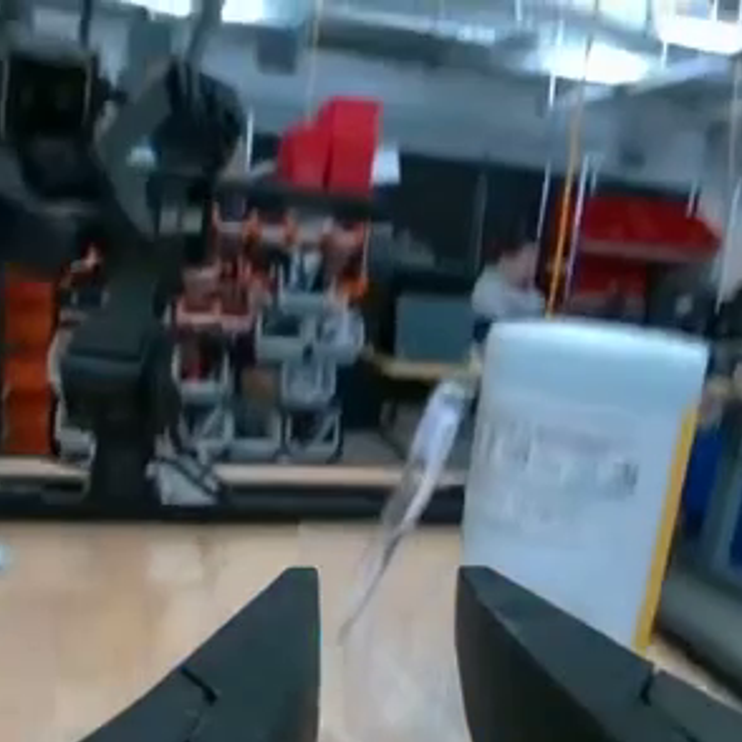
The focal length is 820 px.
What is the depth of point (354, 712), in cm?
44.5
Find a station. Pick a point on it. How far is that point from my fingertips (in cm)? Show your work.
Where the fingertips would meet: pixel (386, 597), depth: about 10.9 cm
Station: pixel (576, 480), depth: about 38.1 cm
Ahead = object depth - fingertip depth = 38.1 - 10.9 = 27.2 cm
Right of the fingertips: about 11.5 cm
Down from the fingertips: about -0.8 cm
Straight-line distance = sqrt(ahead^2 + right^2 + down^2) = sqrt(27.2^2 + 11.5^2 + (-0.8)^2) = 29.5 cm
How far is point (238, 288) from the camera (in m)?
2.270
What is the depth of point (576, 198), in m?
4.618
